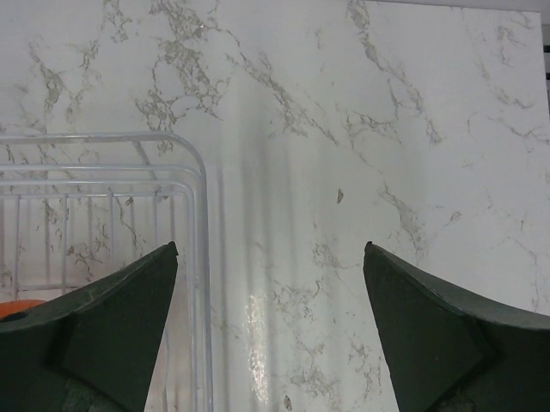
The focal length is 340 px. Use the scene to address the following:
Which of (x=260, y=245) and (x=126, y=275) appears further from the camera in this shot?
(x=260, y=245)

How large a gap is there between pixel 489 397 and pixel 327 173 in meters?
0.23

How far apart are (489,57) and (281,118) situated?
8.55 inches

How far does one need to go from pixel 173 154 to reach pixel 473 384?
243mm

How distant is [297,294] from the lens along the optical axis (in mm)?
275

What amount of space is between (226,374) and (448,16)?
376 millimetres

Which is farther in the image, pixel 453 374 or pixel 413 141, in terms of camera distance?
pixel 413 141

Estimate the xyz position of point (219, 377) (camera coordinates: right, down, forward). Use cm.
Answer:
(-4.2, 13.3, 26.1)

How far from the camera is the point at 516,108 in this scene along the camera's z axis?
1.058 feet

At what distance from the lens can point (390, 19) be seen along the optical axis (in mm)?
305

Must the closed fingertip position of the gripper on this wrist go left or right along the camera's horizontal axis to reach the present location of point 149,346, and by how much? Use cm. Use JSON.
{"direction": "left", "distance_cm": 4.2}

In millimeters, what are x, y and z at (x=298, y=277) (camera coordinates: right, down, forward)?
(21, 58, 276)

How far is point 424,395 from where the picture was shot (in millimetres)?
91

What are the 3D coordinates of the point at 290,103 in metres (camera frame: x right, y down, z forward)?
(0.014, -0.087, 0.283)

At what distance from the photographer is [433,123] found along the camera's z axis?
0.31m

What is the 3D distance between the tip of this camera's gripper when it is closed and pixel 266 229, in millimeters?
125

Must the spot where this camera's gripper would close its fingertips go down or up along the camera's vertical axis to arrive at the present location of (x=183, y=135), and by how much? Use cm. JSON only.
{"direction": "up", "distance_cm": 7.8}

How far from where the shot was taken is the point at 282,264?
27.4cm

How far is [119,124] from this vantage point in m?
0.26

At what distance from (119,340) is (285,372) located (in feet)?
0.68

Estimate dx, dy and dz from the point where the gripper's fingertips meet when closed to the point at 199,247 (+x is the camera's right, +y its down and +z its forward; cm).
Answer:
(-5.6, 1.1, 11.5)

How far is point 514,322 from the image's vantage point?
66mm

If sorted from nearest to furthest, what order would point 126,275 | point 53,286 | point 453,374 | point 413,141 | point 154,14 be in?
point 453,374 → point 126,275 → point 53,286 → point 154,14 → point 413,141

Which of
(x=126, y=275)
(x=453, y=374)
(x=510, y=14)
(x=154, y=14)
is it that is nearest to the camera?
(x=453, y=374)

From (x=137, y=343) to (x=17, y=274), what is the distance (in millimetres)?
194

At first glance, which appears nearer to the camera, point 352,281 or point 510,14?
point 352,281

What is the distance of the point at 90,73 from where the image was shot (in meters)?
0.26
